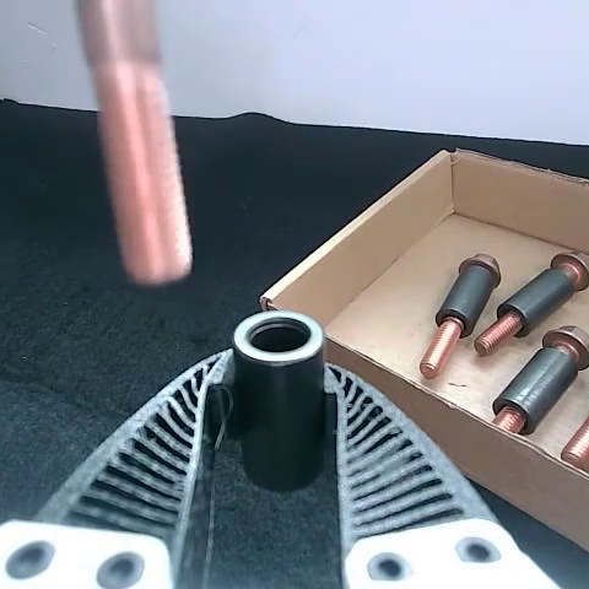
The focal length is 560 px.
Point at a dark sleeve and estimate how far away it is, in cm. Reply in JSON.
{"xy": [279, 406], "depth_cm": 11.4}
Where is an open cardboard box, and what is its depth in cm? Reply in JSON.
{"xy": [355, 246], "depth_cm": 27.3}
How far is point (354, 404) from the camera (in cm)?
11.2
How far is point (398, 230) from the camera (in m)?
0.298
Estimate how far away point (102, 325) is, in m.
0.307
